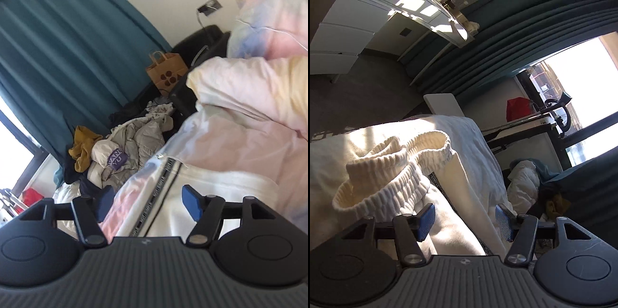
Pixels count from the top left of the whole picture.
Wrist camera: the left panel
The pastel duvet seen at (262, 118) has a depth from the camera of 12.5 inches.
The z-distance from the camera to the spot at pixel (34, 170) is 51.4 inches.
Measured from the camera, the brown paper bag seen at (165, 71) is 48.6 inches away.
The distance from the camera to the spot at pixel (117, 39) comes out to 51.1 inches.
